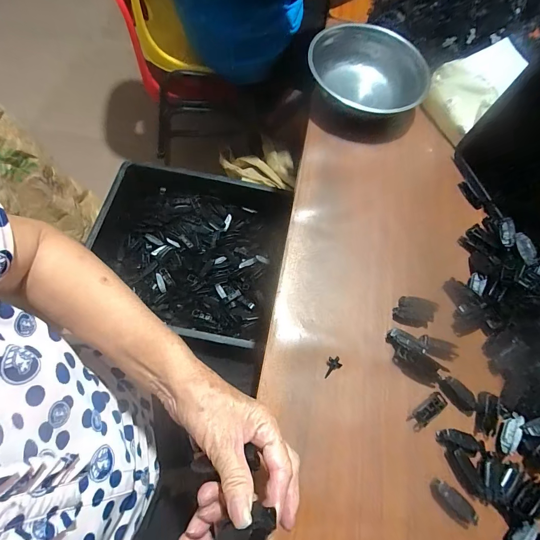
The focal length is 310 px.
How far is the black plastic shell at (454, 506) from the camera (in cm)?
33.6
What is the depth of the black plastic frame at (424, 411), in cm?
37.1
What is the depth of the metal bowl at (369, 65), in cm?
56.1
